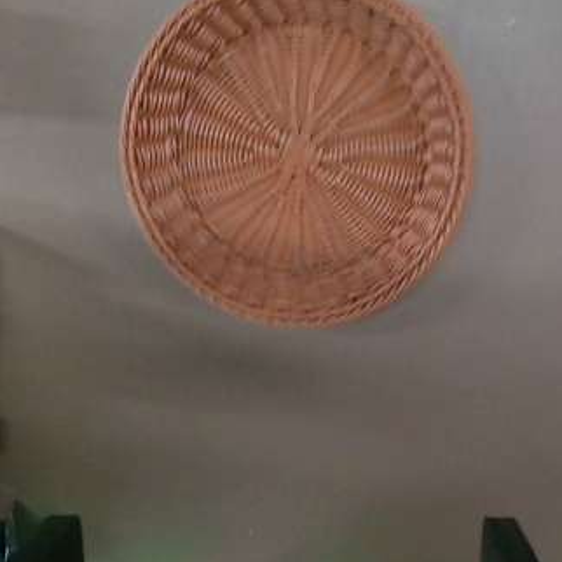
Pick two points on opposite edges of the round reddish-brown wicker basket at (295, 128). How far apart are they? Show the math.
Real size ≈ 28.9 cm
Opposite edges: (121, 145), (472, 145)
Apparent size = 472 − 121 = 351 px
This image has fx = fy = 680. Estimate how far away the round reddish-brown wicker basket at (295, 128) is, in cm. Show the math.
Distance from the camera = focal length × real size / apparent size = 680 × 28.9 / 351 = 56.0 cm
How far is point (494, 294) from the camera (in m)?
0.64
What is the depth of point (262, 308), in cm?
60.3
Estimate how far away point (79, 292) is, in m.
0.66
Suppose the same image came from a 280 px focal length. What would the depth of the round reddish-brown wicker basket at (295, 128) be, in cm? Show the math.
Distance from the camera = focal length × real size / apparent size = 280 × 28.9 / 351 = 23.1 cm
